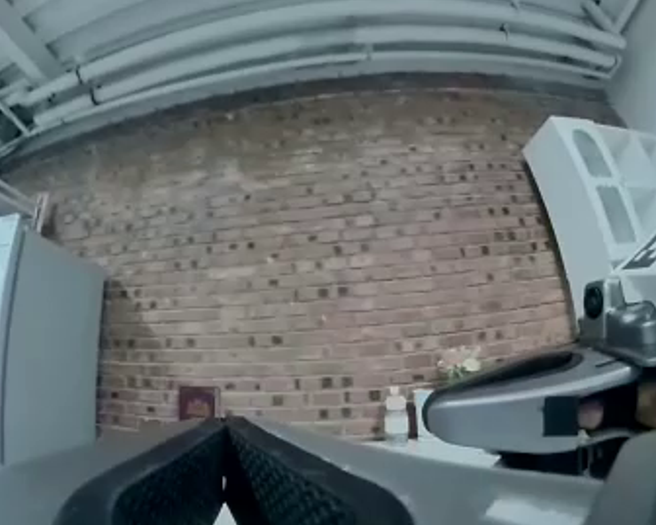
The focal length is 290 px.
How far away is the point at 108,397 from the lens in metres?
1.001

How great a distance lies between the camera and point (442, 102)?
161.3cm

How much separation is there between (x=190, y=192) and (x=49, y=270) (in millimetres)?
774

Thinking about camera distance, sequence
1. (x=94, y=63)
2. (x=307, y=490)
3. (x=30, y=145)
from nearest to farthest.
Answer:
(x=307, y=490), (x=94, y=63), (x=30, y=145)

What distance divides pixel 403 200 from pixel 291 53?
0.970 m

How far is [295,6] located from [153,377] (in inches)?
72.80

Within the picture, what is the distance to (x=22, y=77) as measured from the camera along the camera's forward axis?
41.90 inches

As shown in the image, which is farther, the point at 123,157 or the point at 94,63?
the point at 123,157

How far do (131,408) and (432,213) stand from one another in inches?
63.31

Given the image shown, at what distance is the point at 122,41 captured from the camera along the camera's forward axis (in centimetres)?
130.1

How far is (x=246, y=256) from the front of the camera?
1258mm

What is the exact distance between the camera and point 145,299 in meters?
1.157

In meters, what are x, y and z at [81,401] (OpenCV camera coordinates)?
(-0.946, 0.581, 0.831)

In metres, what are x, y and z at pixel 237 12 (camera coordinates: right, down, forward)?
(-0.424, -1.499, 1.398)

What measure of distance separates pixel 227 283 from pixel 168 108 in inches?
48.21

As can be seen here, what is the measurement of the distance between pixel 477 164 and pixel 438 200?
330 millimetres

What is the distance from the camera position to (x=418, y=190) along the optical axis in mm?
1420

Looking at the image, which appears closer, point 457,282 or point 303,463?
point 303,463

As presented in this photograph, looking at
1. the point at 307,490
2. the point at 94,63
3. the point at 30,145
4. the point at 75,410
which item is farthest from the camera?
the point at 30,145

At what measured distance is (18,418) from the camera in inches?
20.09

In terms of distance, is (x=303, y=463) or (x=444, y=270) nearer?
(x=303, y=463)

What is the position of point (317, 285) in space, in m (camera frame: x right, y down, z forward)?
(-0.042, 0.097, 1.245)

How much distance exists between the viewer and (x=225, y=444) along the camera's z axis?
0.305 feet
